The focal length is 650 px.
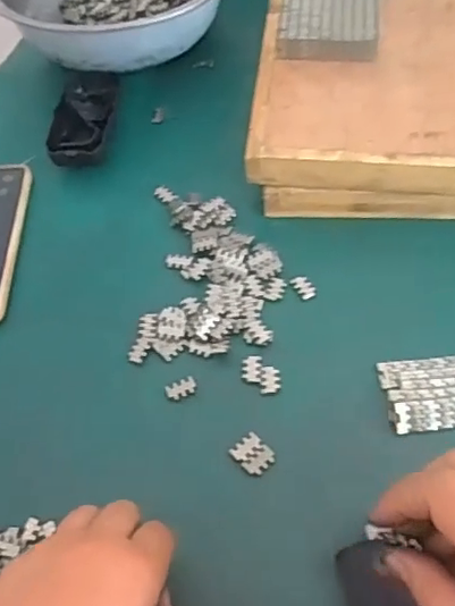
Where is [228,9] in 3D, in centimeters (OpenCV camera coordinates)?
(0.1, -30.7, 67.8)

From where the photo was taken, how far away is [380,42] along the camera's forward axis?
0.577 metres

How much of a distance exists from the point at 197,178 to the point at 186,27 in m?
0.152

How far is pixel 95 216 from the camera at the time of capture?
53.6 centimetres

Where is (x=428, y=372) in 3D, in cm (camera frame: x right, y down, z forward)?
(13.4, 4.7, 42.9)

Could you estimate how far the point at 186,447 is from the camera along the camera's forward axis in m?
0.420

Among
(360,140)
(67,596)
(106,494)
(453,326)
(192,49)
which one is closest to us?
(67,596)

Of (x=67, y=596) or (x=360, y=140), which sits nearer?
(x=67, y=596)

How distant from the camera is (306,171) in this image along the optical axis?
19.29 inches

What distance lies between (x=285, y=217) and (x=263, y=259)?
0.050 metres

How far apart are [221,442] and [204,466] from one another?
0.019 m

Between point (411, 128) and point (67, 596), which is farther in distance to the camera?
point (411, 128)

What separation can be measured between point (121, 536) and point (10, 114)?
1.488ft

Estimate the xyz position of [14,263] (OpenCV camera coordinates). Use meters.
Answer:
(-0.165, -0.030, 0.513)

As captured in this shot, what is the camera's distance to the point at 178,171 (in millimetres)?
567

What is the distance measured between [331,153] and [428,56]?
0.167 meters

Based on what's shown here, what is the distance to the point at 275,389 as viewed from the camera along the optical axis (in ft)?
1.432

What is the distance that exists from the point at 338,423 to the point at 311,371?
0.135ft

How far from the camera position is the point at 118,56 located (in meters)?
0.595

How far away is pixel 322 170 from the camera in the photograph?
19.15 inches

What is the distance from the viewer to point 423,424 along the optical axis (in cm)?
41.2

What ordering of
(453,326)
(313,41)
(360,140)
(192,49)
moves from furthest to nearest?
(192,49), (313,41), (360,140), (453,326)

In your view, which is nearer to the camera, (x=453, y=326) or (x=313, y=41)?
(x=453, y=326)
